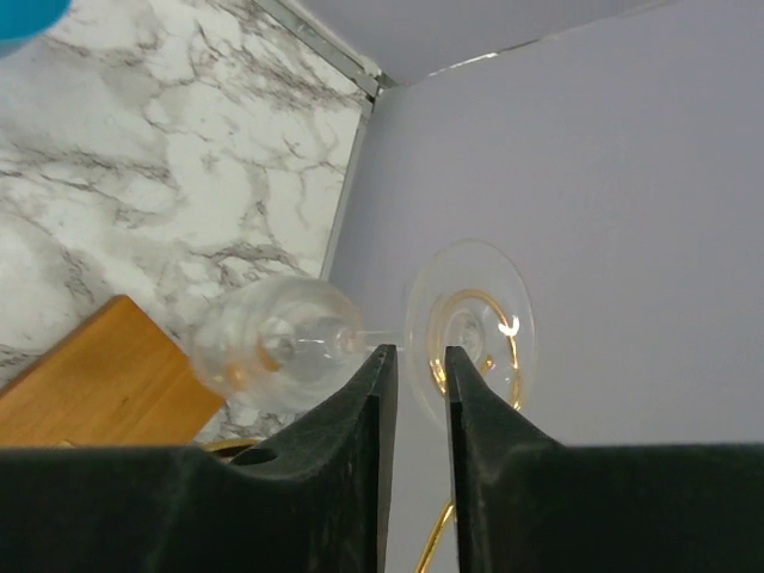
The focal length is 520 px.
how far is the marble in front of gripper along the direction its pointing
Use centimeters. No need to be exact. Reply in plain English.
Measured along the approach axis, the fingertips are short of the marble by 26 cm.
So is the marble left of the fingers, or right of them? Reply in plain English.
Relative to my fingers, the marble is on my left.
